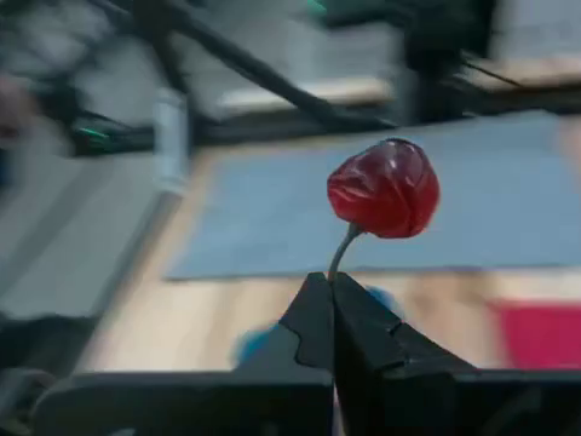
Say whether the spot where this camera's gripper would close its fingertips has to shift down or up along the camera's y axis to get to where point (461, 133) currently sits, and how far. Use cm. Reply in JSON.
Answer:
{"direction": "up", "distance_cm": 12.6}

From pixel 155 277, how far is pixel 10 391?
0.16m

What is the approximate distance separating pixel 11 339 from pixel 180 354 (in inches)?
7.68

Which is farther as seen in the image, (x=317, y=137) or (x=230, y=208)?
(x=317, y=137)

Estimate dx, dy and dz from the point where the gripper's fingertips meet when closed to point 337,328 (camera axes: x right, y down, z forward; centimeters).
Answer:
(0.0, 0.5, -2.4)

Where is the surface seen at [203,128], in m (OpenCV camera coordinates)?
(-0.137, -0.141, 0.625)

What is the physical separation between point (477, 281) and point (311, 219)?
0.18m

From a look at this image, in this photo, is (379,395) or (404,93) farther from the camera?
(404,93)

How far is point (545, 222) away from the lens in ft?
1.29

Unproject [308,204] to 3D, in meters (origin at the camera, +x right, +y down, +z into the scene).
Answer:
(0.021, -0.017, 0.478)

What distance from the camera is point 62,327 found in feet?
1.37

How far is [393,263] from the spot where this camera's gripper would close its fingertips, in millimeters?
302

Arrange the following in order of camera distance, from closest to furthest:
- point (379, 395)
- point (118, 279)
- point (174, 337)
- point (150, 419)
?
point (150, 419), point (379, 395), point (174, 337), point (118, 279)

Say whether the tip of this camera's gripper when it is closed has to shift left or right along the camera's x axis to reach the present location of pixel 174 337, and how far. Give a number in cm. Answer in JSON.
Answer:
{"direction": "left", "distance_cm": 12.4}

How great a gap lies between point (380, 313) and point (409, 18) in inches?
19.04

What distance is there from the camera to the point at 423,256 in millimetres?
395

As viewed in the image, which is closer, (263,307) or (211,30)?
(263,307)

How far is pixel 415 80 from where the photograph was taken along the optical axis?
52.5 centimetres

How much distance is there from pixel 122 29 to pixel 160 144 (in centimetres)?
16.6

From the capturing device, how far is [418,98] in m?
0.53

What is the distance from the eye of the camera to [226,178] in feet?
1.78

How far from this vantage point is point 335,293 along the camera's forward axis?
0.296ft

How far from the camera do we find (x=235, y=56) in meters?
0.53

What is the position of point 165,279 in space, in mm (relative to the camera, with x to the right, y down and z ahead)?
(-141, 69, 443)

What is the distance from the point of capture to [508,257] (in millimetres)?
375

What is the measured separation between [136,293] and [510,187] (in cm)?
42.9

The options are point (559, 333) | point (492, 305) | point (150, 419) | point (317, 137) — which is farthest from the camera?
point (317, 137)
